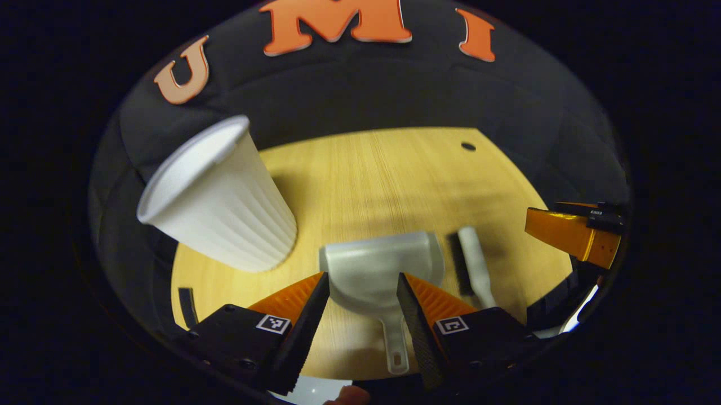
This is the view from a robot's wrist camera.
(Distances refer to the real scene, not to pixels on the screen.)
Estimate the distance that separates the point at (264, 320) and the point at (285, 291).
49 millimeters
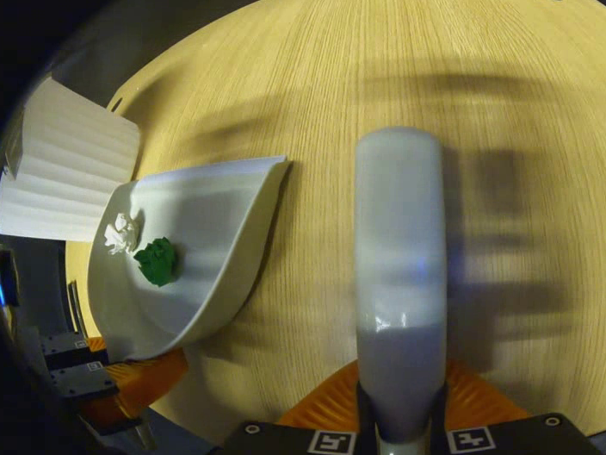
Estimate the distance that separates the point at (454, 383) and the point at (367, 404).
40 millimeters
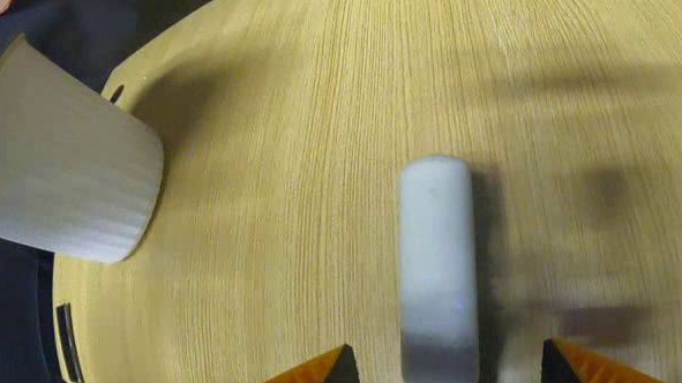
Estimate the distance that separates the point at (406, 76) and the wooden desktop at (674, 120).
218 millimeters
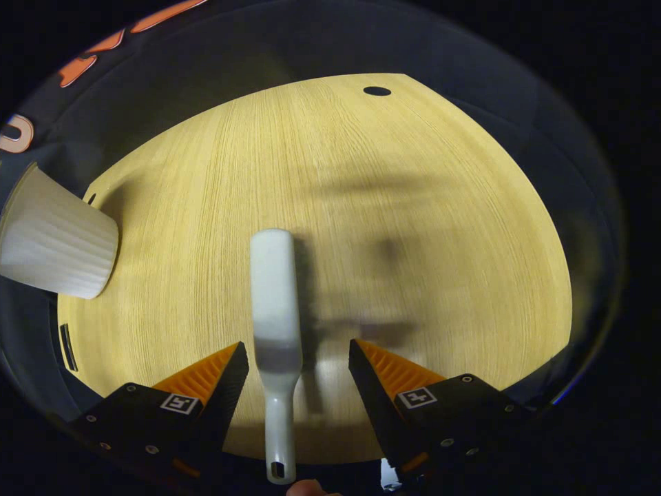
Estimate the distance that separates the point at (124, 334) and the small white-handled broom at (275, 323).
305 millimeters
